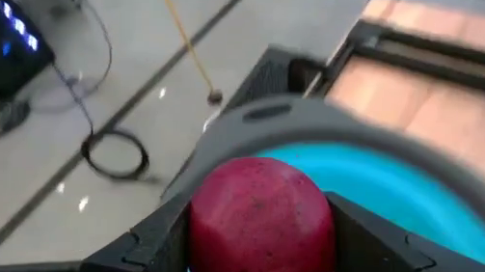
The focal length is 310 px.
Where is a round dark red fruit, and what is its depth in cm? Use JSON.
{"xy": [260, 232], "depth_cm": 8.4}
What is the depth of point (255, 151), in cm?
19.5
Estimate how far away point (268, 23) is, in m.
1.99
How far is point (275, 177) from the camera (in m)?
0.09
